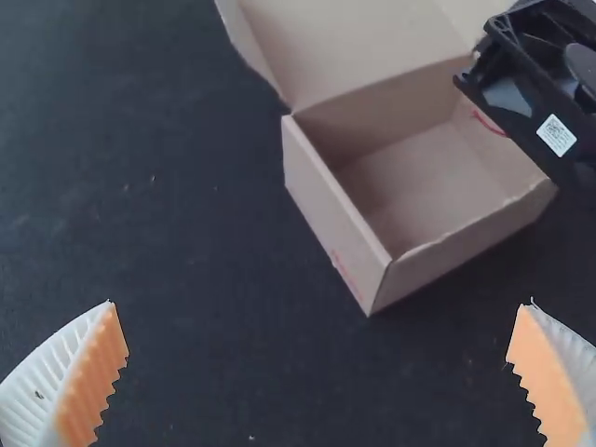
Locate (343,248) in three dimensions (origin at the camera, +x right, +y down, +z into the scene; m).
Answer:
(0.015, 0.010, 0.348)

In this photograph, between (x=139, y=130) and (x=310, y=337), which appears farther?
(x=139, y=130)

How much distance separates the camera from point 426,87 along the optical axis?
39.0cm

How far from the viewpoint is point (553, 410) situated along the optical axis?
0.096m

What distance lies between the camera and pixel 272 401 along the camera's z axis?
0.334 metres

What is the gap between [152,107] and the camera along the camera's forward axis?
1.485 ft

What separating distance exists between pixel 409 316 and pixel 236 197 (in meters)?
0.165

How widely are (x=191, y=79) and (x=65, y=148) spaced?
14.2cm

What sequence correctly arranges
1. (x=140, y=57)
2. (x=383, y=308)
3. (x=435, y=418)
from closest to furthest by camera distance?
(x=435, y=418) → (x=383, y=308) → (x=140, y=57)

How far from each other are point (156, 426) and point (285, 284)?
143mm

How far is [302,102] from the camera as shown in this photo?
1.119 feet

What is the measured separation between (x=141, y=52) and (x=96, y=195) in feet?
0.600

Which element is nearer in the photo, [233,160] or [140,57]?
[233,160]

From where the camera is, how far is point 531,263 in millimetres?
393

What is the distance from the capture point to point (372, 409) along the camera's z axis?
13.17 inches

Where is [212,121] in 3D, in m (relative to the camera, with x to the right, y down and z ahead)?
(-0.098, -0.100, 0.446)

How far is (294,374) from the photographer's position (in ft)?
1.130

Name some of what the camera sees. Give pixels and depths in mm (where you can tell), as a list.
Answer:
- box (411,196): 416 mm
- fan (546,88)
